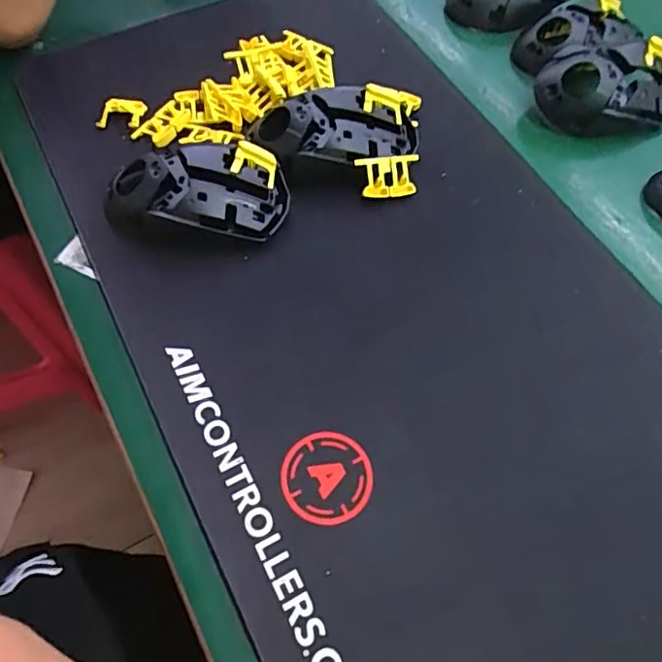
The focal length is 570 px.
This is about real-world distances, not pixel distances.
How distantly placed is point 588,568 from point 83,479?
2.985ft

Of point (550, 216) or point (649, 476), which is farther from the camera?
point (550, 216)

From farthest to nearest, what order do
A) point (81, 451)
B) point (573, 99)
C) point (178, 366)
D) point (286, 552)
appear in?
point (81, 451) → point (573, 99) → point (178, 366) → point (286, 552)

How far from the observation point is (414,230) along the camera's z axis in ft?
1.248

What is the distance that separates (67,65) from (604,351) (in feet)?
1.466

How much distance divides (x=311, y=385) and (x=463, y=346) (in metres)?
0.100

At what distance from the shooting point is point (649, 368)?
0.340 m

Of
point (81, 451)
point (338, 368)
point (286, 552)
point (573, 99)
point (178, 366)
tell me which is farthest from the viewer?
point (81, 451)

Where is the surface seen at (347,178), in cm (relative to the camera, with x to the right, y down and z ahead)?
(1.1, -10.3, 38.1)

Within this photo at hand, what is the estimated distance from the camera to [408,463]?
1.138 feet

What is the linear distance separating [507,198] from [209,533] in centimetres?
28.5

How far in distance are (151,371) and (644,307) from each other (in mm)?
296

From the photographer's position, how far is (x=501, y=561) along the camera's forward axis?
34.0cm

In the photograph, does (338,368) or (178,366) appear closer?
(178,366)

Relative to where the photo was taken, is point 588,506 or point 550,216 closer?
point 588,506

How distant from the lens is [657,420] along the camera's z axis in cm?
33.2

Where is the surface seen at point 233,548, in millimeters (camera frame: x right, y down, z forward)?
(-48, 108, 280)

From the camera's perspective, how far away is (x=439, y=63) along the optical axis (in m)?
0.477

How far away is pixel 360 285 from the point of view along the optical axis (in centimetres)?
36.6

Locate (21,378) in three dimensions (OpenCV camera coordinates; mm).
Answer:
(-499, 76, 905)

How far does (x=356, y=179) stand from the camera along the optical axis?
15.01 inches

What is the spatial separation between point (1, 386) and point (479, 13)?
0.857 meters

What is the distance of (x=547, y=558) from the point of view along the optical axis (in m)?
0.338
